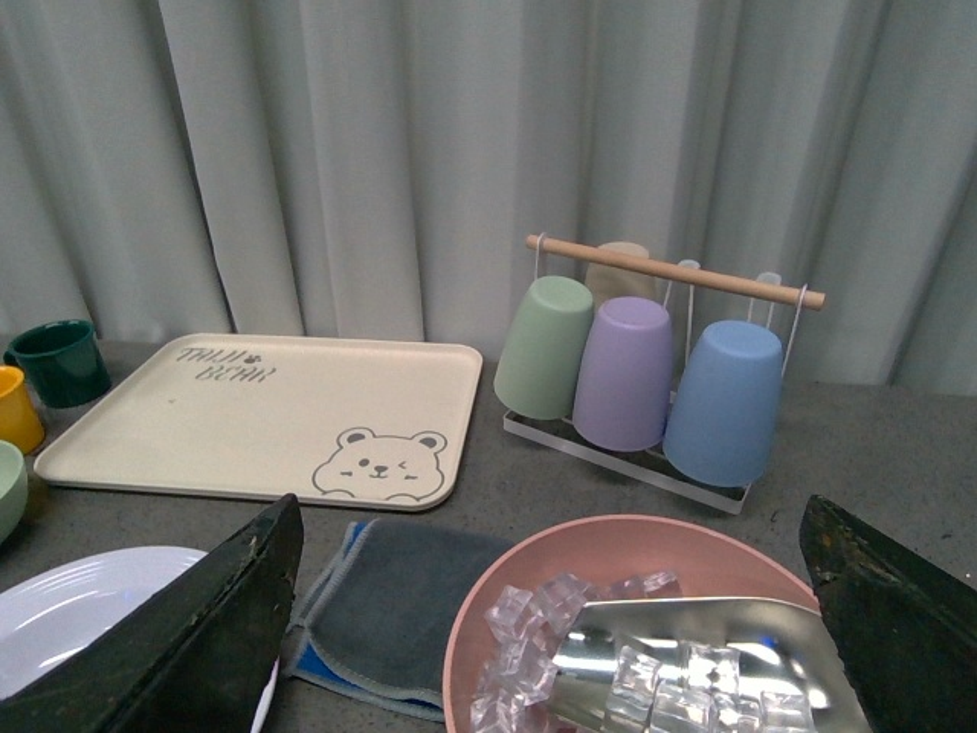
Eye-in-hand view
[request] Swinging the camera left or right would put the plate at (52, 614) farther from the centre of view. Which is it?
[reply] right
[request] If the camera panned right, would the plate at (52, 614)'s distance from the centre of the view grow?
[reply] yes
